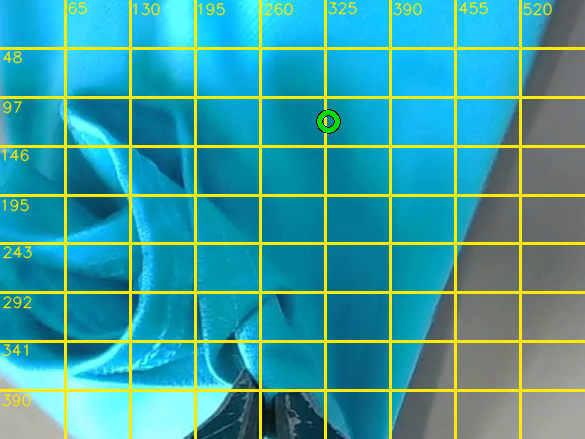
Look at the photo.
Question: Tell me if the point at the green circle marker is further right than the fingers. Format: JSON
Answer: {"answer": true}

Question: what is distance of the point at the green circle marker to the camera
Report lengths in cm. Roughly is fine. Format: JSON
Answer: {"answer_cm": 16}

